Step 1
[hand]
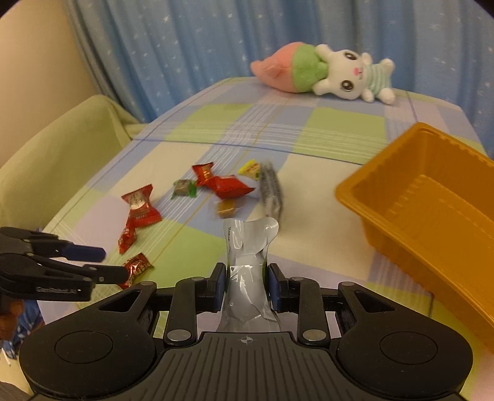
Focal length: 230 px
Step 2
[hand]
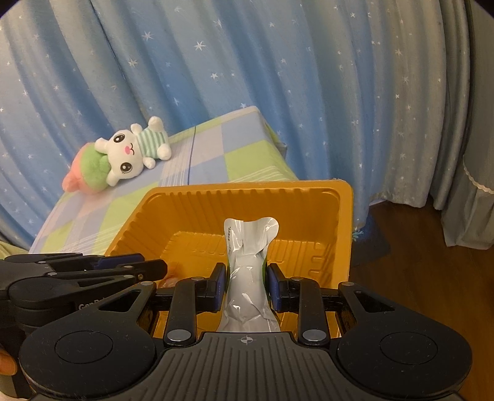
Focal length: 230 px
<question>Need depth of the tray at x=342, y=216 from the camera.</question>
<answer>Maybe 18.3 cm.</answer>
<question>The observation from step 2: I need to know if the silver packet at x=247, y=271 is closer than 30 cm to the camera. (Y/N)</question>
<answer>Y</answer>
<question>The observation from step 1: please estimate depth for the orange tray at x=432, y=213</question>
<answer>I'd say 21.0 cm.</answer>
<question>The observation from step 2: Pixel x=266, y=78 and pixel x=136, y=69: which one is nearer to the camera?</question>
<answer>Pixel x=136, y=69, I think.</answer>
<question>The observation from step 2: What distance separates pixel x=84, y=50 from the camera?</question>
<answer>Somewhere near 41.1 cm.</answer>
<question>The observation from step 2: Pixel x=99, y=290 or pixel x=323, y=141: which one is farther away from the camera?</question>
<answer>I think pixel x=323, y=141.</answer>
